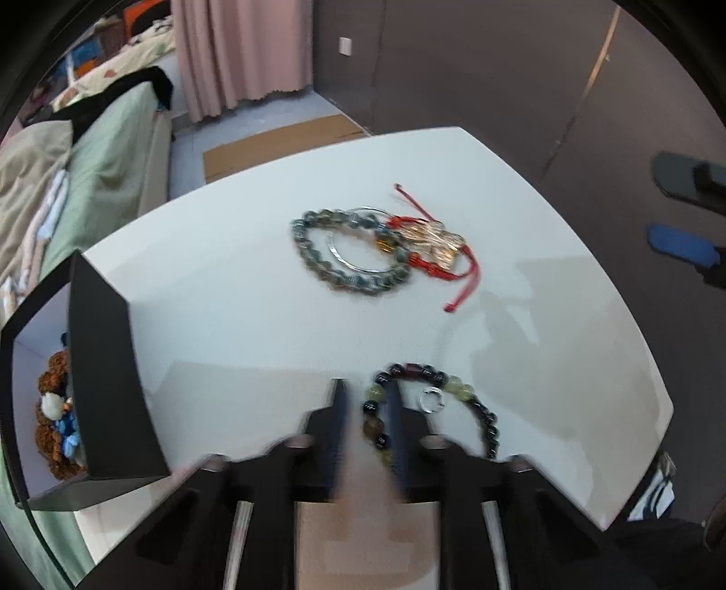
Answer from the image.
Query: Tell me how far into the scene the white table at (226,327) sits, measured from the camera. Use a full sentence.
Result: The distance between the camera and the white table at (226,327) comes out to 0.137m.
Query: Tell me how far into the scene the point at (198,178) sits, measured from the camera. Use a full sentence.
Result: The distance between the camera and the point at (198,178) comes out to 0.844m.
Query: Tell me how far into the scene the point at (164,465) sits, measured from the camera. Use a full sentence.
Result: The distance between the camera and the point at (164,465) comes out to 0.098m.
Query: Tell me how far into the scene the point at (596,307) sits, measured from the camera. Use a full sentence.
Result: The distance between the camera and the point at (596,307) comes out to 0.159m.
